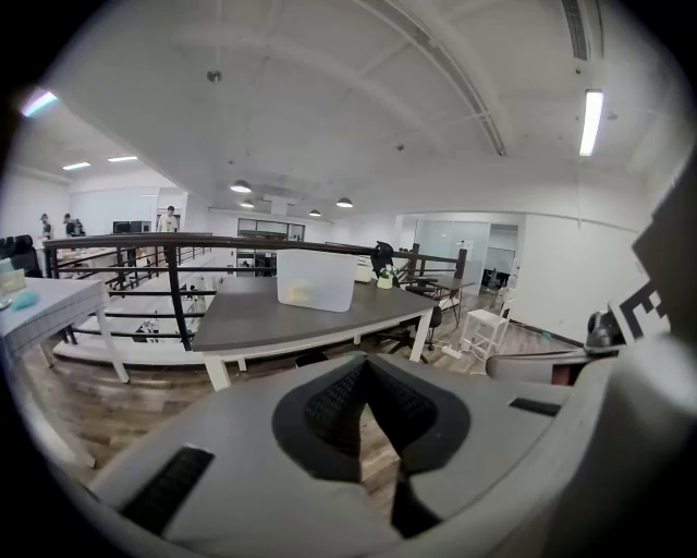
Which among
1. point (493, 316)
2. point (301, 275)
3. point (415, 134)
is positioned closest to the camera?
point (301, 275)

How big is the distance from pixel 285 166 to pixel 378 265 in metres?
4.357

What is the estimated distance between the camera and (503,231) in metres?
4.420

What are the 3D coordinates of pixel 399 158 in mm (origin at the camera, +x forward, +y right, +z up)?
(3466, 1003, 2852)

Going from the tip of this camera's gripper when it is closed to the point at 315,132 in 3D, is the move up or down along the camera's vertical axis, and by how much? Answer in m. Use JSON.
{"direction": "up", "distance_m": 2.947}

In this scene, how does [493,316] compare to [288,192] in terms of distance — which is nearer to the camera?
[493,316]

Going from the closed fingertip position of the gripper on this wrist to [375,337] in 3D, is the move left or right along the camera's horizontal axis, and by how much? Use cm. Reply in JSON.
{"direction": "right", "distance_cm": 18.0}

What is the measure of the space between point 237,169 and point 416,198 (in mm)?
4969

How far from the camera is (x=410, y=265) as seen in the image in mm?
4282

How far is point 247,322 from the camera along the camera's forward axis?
18.09 inches

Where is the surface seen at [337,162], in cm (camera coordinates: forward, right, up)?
(384.4, -55.5, 297.6)

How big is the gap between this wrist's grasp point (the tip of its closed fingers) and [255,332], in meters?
0.443

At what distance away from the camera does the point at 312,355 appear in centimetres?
103.9

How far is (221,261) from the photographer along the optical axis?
5292 mm

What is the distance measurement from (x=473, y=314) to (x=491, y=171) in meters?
3.124

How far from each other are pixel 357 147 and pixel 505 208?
134.92 inches

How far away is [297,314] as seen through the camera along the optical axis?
1.935ft

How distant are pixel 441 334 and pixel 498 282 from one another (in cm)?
453.9

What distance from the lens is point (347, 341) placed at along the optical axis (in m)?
1.560

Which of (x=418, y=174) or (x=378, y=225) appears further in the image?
(x=378, y=225)

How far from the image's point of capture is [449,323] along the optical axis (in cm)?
245.2

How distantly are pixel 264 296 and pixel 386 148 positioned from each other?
3.989 m

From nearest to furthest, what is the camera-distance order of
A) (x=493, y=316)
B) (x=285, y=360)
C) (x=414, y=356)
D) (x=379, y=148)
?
1. (x=414, y=356)
2. (x=285, y=360)
3. (x=493, y=316)
4. (x=379, y=148)

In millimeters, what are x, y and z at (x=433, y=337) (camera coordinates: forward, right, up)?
(1948, 984, -808)

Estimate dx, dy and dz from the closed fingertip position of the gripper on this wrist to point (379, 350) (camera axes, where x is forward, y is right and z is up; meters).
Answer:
(1.424, 0.205, -0.692)

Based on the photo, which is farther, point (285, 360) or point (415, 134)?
point (415, 134)

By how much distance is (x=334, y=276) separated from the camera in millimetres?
649
